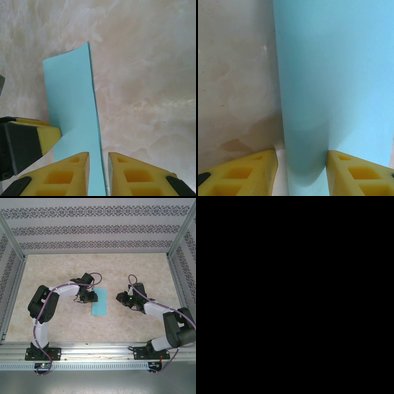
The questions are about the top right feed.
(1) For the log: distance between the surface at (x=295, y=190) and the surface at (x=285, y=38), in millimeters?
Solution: About 94 mm.
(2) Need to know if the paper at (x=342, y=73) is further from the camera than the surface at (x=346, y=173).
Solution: Yes.
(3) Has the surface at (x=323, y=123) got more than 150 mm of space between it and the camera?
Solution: No.
